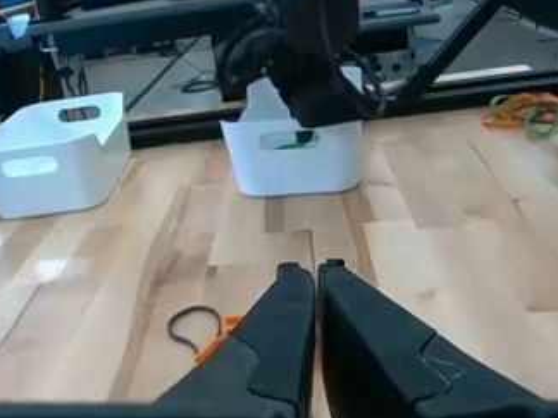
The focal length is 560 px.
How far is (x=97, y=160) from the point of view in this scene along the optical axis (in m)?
0.594

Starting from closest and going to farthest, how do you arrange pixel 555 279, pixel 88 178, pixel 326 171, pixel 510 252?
pixel 555 279
pixel 510 252
pixel 326 171
pixel 88 178

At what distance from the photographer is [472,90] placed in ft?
2.401

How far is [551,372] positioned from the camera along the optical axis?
1.022 ft

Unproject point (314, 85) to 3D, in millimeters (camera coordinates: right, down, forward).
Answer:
(31, -109, 486)

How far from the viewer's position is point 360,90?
483 millimetres

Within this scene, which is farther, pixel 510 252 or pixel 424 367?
pixel 510 252

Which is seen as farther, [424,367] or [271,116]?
[271,116]

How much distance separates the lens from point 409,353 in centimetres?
7.0

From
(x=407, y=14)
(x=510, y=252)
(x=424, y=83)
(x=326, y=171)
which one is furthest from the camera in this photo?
(x=407, y=14)

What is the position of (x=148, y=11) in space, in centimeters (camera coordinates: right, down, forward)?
(-24.3, -36.9, 102.1)

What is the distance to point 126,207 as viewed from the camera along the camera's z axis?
0.590 meters

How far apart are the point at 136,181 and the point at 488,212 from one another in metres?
0.388

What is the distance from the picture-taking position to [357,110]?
481 mm

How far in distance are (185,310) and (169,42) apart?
0.808 meters

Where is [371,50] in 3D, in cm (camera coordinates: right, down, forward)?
(18.3, -31.6, 110.4)

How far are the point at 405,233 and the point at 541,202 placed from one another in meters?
0.124

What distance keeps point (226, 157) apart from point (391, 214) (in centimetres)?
26.0

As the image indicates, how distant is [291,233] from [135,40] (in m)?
0.715

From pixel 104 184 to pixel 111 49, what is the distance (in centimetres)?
54.8

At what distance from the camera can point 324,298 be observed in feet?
0.300

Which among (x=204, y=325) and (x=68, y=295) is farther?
(x=68, y=295)

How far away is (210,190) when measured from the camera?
599mm
